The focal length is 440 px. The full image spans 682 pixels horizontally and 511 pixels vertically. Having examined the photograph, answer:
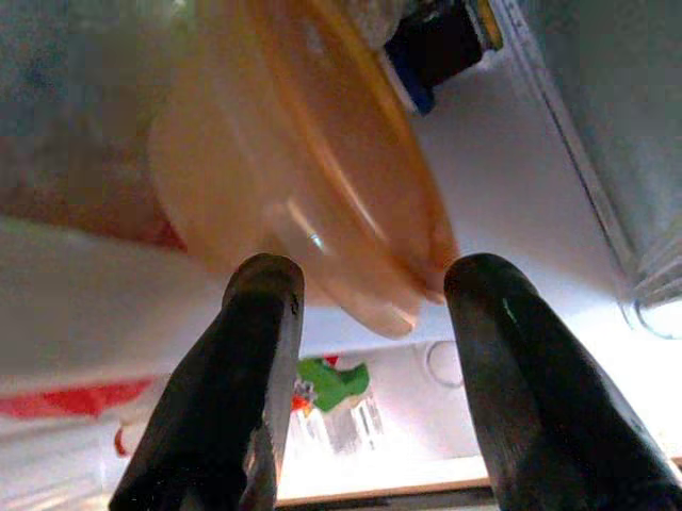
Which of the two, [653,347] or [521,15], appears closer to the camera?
[653,347]

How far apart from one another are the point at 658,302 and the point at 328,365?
0.872 feet

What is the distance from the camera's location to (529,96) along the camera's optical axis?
16.39 inches

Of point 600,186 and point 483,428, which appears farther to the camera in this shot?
point 600,186

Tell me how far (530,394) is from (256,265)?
5.5 centimetres

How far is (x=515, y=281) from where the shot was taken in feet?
0.276

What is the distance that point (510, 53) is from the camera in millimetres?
425

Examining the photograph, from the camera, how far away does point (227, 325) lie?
7.0cm

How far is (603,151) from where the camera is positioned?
1.182 ft

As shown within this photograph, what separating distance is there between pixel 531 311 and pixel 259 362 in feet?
0.150

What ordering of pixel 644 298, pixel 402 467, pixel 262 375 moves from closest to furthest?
pixel 262 375, pixel 644 298, pixel 402 467

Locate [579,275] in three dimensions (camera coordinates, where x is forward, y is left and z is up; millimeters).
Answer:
(381, -206, -19)

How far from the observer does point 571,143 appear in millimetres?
409

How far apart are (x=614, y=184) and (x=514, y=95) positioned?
0.428ft

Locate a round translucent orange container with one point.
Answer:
(294, 160)

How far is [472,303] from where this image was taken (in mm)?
86

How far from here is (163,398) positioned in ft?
0.203

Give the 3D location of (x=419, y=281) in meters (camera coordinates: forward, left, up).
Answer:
(0.115, -0.020, -0.007)
